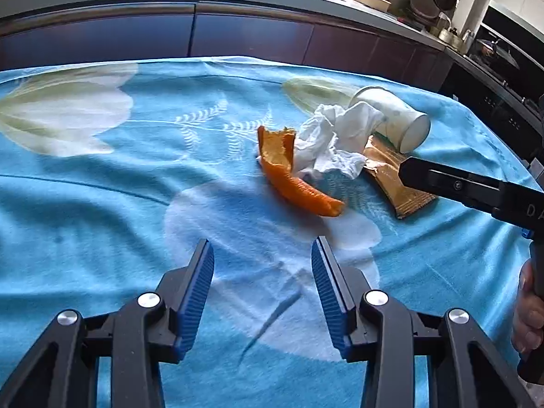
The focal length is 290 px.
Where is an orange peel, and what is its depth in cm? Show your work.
Location: (275, 144)
Edges: (260, 126), (323, 215)
Size in pixels = sqrt((323 - 260)^2 + (215 - 126)^2) = 109 px
Physical size ≈ 8.0 cm
Depth = focal length * physical size / size in pixels = 290 * 8.0 / 109 = 21.3 cm
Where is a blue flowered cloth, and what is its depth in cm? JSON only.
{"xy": [64, 186], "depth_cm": 15.3}
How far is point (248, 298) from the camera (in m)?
0.141
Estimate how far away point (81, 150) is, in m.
0.180
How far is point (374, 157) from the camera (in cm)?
25.7
